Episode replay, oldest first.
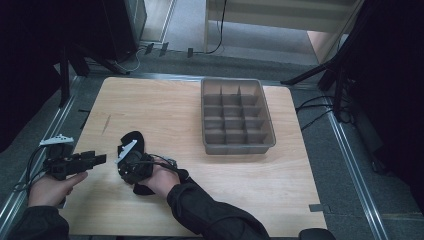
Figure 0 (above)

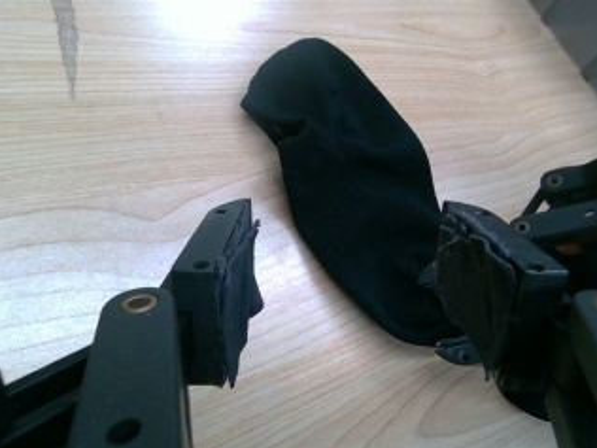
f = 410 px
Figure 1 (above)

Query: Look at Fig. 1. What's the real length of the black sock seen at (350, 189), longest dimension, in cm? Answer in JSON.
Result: {"answer_cm": 16.5}
